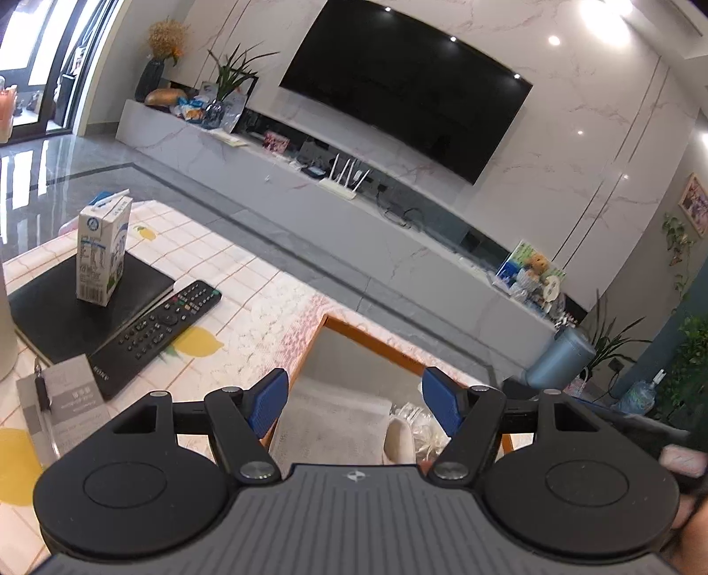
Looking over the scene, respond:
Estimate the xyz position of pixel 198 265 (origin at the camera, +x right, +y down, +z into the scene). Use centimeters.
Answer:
(-23.6, -4.6, 45.5)

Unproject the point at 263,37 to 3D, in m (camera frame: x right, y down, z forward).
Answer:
(-0.565, -1.589, 1.510)

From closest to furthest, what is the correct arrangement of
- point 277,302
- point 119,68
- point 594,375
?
point 277,302 < point 119,68 < point 594,375

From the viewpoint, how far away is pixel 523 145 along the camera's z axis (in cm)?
153.9

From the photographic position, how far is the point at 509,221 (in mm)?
1742

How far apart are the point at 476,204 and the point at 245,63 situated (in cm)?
162.1

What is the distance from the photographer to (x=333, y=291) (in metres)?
1.479

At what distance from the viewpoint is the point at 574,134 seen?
1.432m

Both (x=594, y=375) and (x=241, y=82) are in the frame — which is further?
(x=594, y=375)

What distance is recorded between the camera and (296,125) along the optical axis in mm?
1742

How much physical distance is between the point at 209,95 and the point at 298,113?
62.0 cm

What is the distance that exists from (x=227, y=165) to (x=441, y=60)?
130.0cm

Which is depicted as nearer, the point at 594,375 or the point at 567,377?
the point at 567,377

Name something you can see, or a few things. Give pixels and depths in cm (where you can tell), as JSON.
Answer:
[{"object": "black remote", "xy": [155, 331], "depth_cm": 30.9}, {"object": "milk carton", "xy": [104, 252], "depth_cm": 25.7}, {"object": "checked tablecloth", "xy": [248, 283], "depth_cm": 48.8}, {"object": "black notebook", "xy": [57, 309]}, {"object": "orange-rimmed box", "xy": [371, 338], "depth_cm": 31.3}, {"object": "folded white cloth", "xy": [336, 419], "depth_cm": 26.2}]

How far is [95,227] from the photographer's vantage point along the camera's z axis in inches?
9.37

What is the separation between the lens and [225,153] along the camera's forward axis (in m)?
1.629

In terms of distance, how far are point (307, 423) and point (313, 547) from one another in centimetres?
21.5

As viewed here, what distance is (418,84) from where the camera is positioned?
4.718 ft
